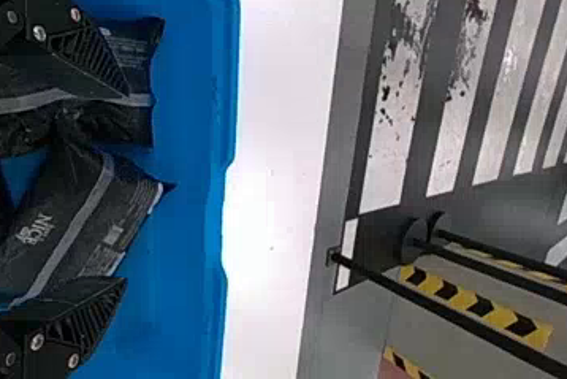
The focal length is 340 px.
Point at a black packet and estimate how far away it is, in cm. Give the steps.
Location: (94, 197)
Edge pixels: (21, 208), (119, 261)
Span in pixels = √((119 - 21)² + (261 - 208)²) = 111 px
Real span ≈ 7.0 cm
Distance = focal length × real span / span in pixels = 340 × 7.0 / 111 = 21.4 cm
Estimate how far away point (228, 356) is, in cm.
38.4
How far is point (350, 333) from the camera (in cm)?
212.8
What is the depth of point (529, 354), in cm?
113.3
